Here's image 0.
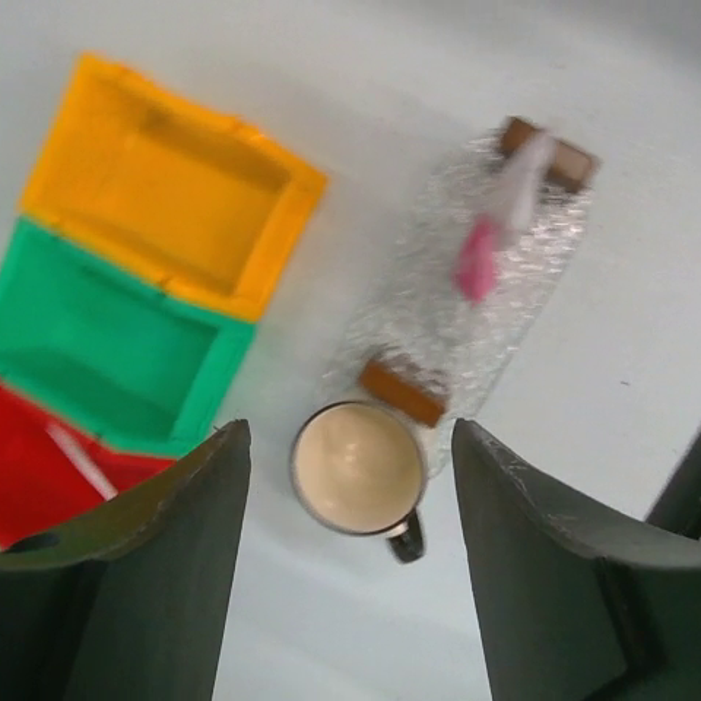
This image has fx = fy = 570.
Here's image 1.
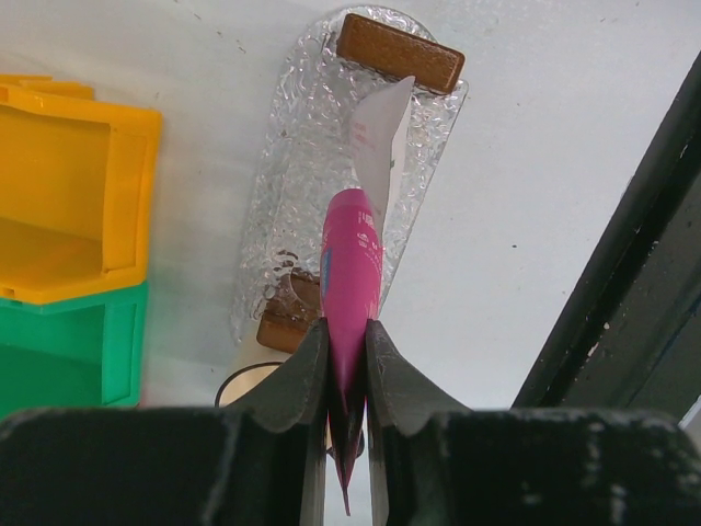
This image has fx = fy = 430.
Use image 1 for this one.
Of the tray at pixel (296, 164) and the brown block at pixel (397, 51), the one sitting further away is the tray.
